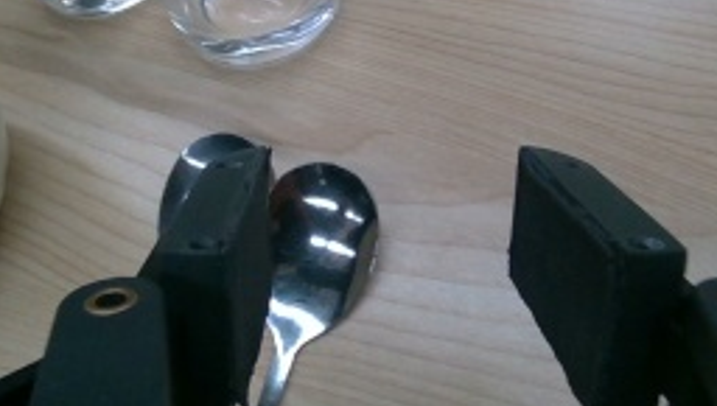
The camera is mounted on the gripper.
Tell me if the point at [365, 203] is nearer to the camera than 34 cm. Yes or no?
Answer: yes
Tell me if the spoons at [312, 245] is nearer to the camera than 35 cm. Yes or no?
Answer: yes
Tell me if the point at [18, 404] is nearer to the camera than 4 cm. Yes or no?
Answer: no
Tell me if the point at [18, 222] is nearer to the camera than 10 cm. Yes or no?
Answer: no
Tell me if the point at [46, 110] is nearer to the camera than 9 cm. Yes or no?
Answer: no
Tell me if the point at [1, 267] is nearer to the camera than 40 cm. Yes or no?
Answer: yes
